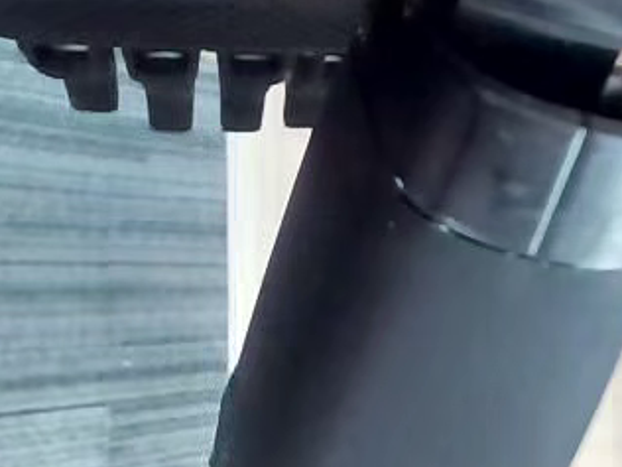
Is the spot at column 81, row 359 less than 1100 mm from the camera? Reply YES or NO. YES
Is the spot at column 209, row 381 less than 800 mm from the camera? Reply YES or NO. YES
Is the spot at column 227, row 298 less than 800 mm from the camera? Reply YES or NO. YES
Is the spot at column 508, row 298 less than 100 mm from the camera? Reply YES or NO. YES
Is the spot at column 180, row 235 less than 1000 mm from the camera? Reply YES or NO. YES
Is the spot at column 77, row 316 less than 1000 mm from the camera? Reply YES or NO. YES
